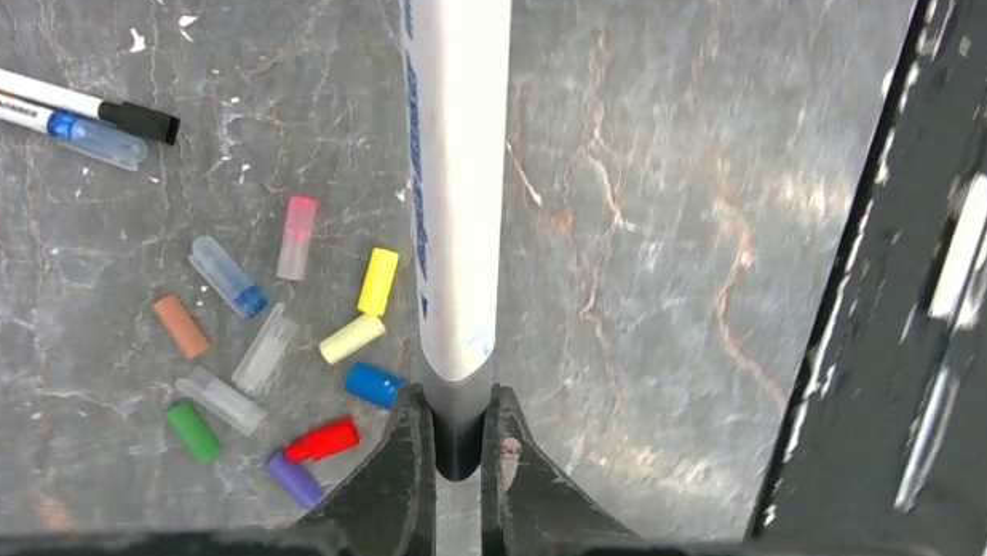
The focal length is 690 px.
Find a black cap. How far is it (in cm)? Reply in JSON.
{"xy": [139, 120], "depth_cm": 31.4}
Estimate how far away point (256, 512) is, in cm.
33.8
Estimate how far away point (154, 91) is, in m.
0.321
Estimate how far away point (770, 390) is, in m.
0.342
